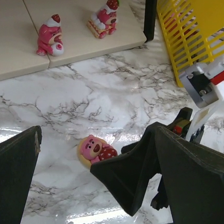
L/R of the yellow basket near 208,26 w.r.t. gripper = right
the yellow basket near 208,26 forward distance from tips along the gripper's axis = 29 cm
